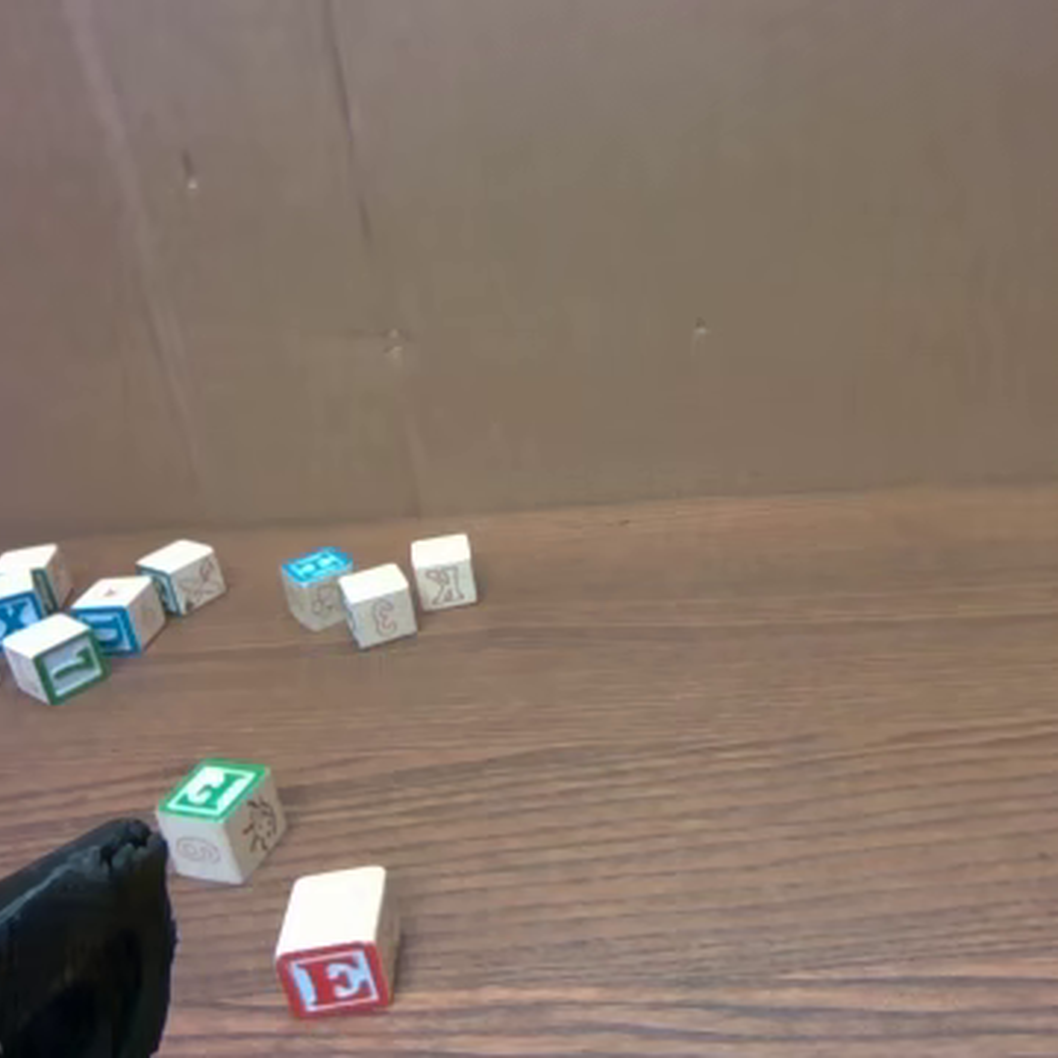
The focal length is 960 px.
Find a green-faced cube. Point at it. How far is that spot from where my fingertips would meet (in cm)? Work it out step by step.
Where the fingertips would meet: pixel (665, 875), depth ≈ 9.5 cm
Green-faced cube: pixel (51, 650), depth ≈ 45.4 cm
Forward = object depth − fingertip depth = 45.4 − 9.5 = 35.9 cm
Right of the fingertips ≈ -29.6 cm
Down from the fingertips ≈ 2.6 cm
Straight-line distance = √(forward² + right² + down²) = √(35.9² + (-29.6)² + 2.6²) = 46.6 cm
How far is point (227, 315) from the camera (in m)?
0.586
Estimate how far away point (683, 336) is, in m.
0.588
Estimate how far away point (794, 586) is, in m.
0.522
